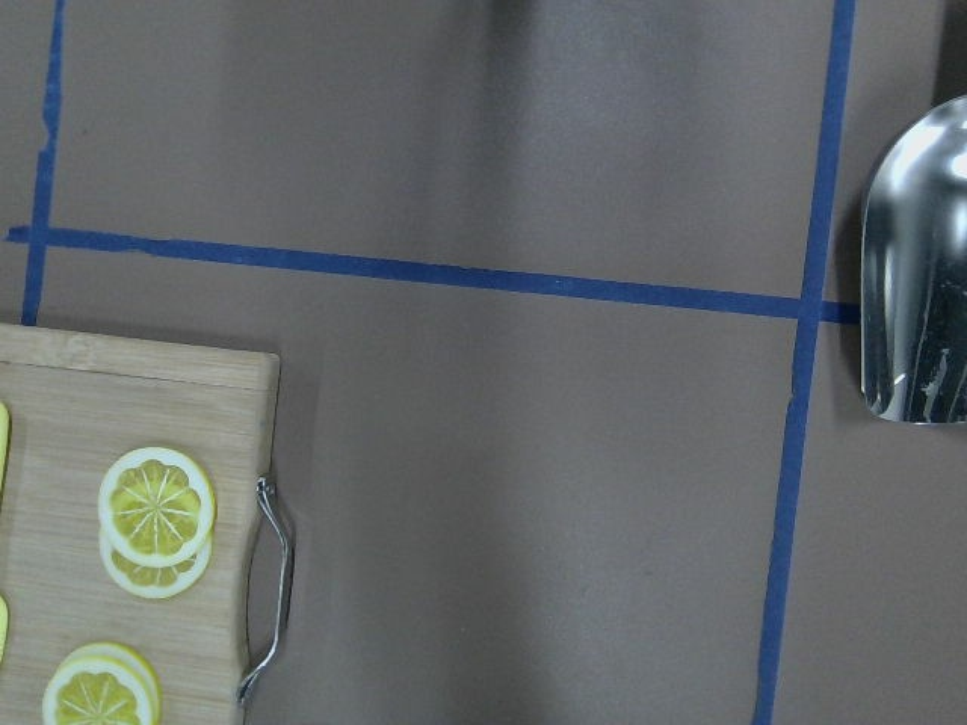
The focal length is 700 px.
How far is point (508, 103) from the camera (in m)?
0.35
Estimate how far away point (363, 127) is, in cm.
36.0
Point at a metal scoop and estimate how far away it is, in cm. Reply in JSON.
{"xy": [914, 218], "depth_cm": 31.6}
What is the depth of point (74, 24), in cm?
37.2
